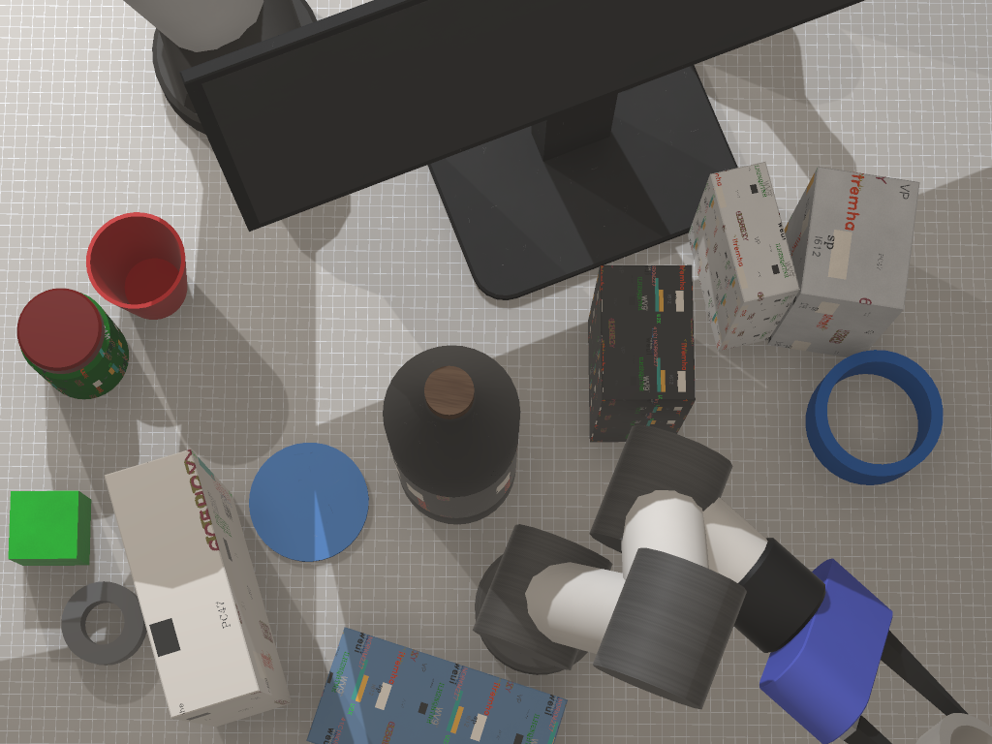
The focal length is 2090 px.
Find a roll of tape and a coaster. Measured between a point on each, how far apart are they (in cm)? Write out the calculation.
Roll of tape: pixel (80, 613), depth ≈ 152.2 cm
Coaster: pixel (308, 502), depth ≈ 155.3 cm
Difference in the image plane ≈ 18.1 cm
Depth difference = 155.3 - 152.2 = 3.1 cm
Distance = √(difference in the image plane² + depth difference²) = √(18.1² + 3.1²) = 18.4 cm
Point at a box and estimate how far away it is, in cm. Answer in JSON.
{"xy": [640, 350], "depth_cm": 140.0}
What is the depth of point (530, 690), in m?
1.494
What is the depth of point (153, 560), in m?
1.328
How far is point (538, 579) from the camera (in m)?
1.386
